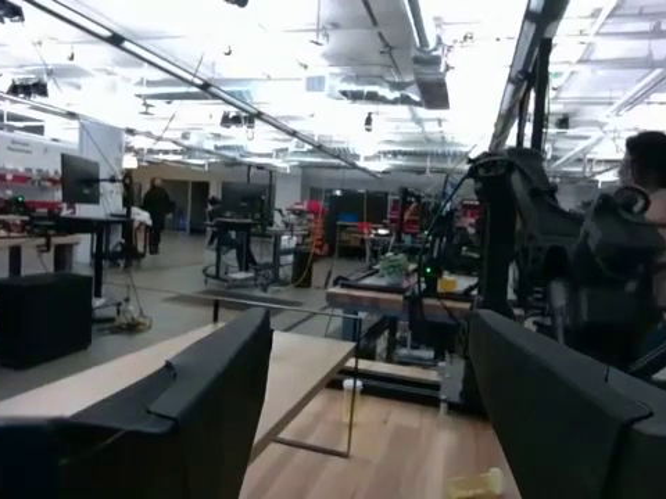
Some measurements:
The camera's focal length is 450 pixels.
The range from the camera to the surface at [239, 230] is 16.2ft.
The Euclidean distance from the surface at [176, 201] to the surface at [192, 172] measures 1.2ft.
The depth of the surface at [192, 172] is 16.7ft.
